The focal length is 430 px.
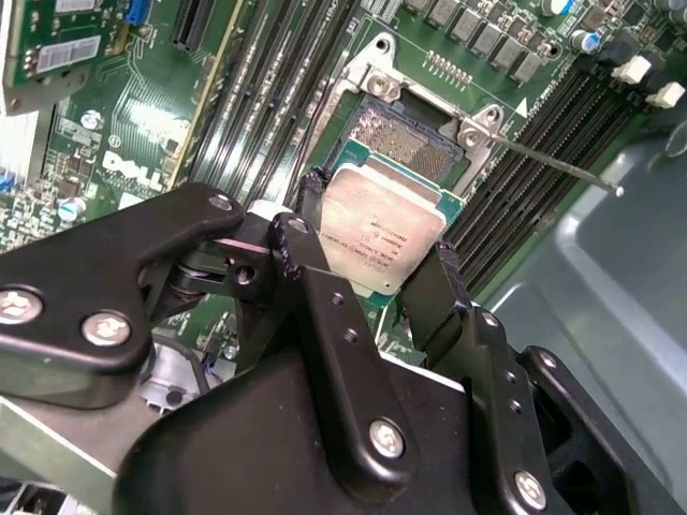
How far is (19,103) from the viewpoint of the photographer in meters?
0.116

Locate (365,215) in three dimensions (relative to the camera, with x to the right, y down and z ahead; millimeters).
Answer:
(8, -13, 142)

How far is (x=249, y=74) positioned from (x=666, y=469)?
0.198m

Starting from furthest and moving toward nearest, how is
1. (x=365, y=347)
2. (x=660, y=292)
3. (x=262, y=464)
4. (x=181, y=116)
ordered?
(x=181, y=116), (x=660, y=292), (x=365, y=347), (x=262, y=464)

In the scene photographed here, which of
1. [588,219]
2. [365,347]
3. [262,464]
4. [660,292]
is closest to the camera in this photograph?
[262,464]

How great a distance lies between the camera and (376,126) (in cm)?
18.0

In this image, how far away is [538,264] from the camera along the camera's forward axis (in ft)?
0.703

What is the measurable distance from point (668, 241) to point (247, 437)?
176mm

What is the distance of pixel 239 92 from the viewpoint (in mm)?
171

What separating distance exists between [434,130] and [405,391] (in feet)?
0.428

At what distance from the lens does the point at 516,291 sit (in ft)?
0.727

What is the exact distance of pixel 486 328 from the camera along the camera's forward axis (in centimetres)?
11.6

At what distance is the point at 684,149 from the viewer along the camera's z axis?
16.8 cm

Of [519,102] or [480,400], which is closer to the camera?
[480,400]

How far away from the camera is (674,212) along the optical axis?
0.541ft

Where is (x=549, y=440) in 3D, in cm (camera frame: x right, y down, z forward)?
(5.0, 4.5, 10.2)

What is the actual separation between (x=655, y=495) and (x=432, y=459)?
0.050m

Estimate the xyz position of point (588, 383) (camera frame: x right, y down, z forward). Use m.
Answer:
(0.096, 0.050, 0.164)

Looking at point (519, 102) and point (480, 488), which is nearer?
point (480, 488)

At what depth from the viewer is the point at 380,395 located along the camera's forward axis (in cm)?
6.9

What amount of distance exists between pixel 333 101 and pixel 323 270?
104mm

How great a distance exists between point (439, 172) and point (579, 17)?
7.8 centimetres

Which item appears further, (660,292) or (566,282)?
(566,282)
